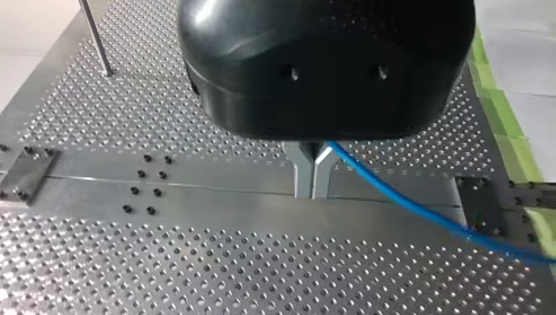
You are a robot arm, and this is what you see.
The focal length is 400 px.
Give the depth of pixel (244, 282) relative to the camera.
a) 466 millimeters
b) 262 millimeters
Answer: a
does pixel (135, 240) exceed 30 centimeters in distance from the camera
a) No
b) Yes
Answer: b
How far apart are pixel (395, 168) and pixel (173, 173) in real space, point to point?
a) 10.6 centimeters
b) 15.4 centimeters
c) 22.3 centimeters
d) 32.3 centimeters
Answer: d
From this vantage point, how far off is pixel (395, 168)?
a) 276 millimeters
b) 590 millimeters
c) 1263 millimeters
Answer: b
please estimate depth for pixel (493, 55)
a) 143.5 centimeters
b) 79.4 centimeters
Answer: b
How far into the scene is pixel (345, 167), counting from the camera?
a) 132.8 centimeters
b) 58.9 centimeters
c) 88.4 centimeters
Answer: b
